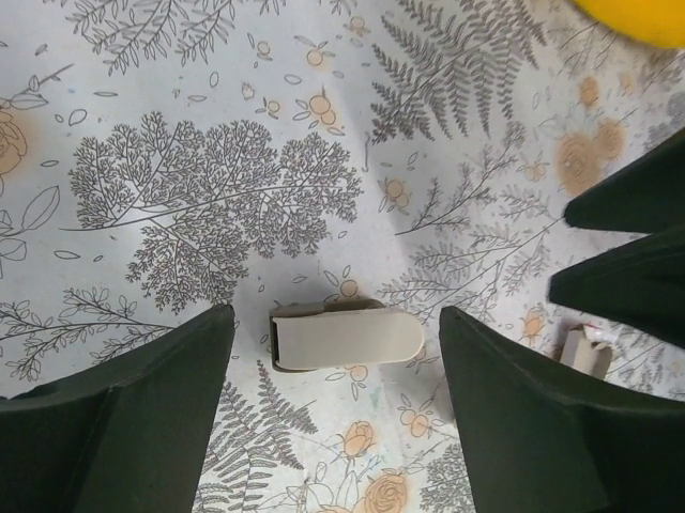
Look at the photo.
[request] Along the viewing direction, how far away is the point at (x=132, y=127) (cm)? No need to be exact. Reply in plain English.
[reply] The distance between the lens and the point at (x=132, y=127) is 18 cm.
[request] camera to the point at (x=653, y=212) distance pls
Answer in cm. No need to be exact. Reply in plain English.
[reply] The point at (x=653, y=212) lies at roughly 18 cm from the camera.
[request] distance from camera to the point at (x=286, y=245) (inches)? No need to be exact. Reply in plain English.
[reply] Measured from the camera, the point at (x=286, y=245) is 8 in away.
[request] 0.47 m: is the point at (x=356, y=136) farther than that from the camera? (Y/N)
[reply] N
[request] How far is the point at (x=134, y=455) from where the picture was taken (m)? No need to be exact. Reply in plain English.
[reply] The z-distance from the camera to the point at (x=134, y=455) is 0.08 m.
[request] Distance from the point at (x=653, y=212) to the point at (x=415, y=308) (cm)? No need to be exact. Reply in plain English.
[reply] A string stretched from the point at (x=415, y=308) to the point at (x=653, y=212) would measure 12 cm.
